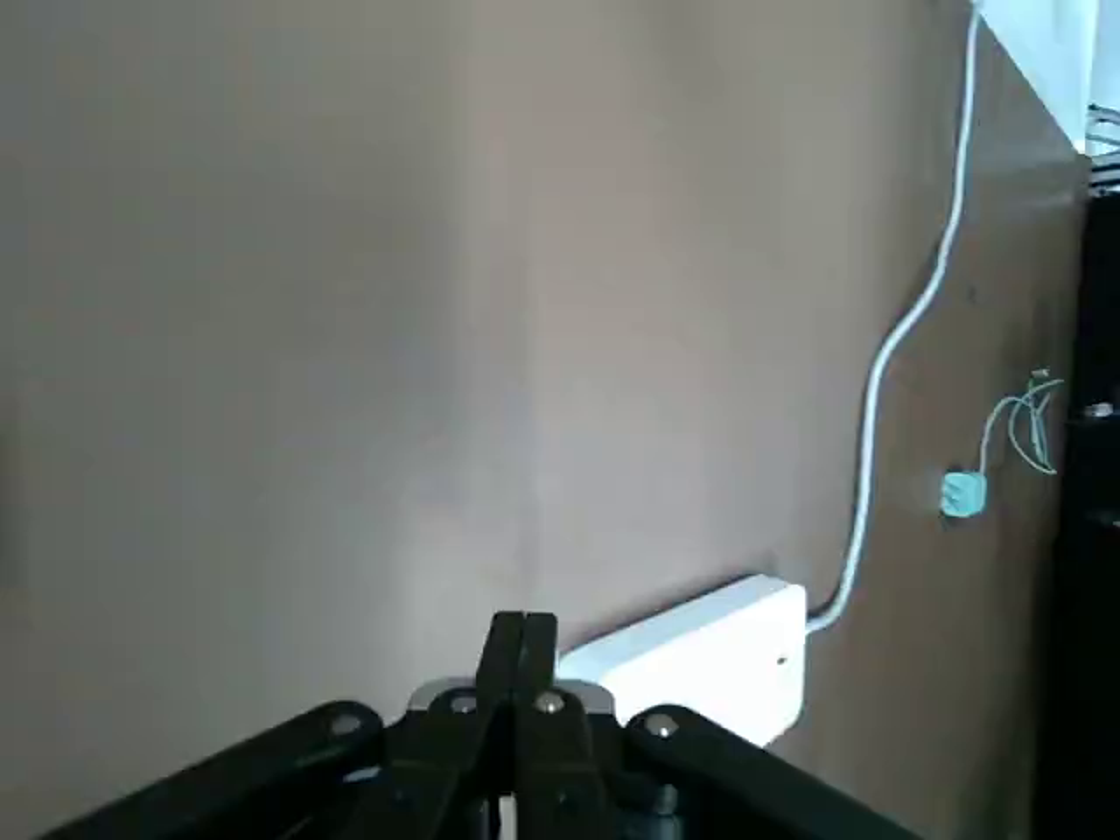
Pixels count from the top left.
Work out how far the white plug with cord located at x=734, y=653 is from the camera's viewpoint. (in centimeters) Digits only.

35

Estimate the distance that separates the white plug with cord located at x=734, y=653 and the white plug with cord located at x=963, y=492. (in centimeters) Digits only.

43

